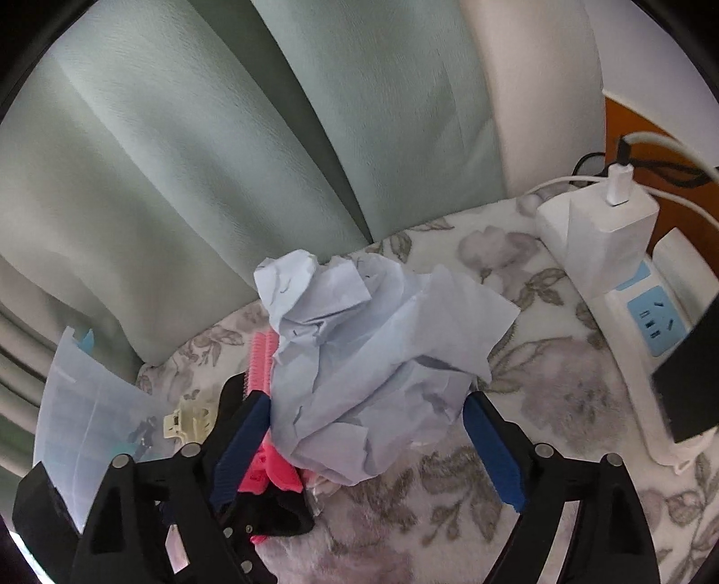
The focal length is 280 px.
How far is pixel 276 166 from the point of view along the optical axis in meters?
0.139

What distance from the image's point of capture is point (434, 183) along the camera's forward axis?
0.611 feet

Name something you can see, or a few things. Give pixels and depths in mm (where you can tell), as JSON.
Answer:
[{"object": "power strip", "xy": [638, 314]}, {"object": "crumpled paper", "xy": [373, 359], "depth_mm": 94}]

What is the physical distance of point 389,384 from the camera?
0.095 m

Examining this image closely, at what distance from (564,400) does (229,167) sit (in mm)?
226

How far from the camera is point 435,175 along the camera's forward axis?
0.591 ft

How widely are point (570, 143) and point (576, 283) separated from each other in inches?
5.85

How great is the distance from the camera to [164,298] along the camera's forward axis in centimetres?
22.9

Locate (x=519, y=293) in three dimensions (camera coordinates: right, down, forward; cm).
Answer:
(10.0, -1.4, 15.5)

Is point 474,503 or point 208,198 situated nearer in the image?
point 474,503

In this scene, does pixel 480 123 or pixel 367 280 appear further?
pixel 480 123

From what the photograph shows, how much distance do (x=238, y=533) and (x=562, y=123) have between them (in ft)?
1.207

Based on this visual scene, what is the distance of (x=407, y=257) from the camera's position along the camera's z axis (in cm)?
21.2

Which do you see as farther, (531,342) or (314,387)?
(531,342)

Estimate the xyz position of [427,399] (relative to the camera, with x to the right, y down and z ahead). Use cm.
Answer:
(2.4, 3.1, 9.6)

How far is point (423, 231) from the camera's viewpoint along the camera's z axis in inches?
8.45

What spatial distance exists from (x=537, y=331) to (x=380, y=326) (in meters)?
0.102

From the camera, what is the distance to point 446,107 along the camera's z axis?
0.138m
